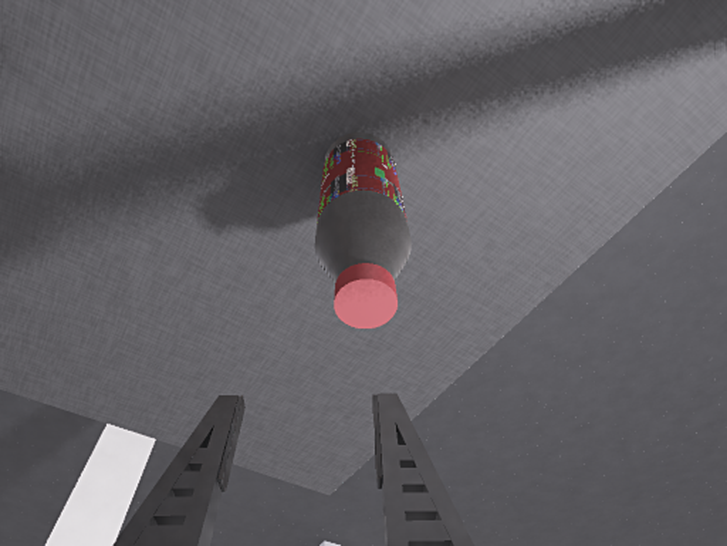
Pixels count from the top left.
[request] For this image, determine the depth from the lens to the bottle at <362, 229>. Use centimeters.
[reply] about 23.5 cm
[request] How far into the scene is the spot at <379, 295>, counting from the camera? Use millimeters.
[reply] about 214 mm
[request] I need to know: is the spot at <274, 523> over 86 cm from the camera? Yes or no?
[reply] yes
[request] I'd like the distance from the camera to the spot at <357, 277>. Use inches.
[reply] about 8.3 in
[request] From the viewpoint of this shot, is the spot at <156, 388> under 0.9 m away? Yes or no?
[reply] yes
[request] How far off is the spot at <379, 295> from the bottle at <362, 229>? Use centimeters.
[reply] about 3.9 cm
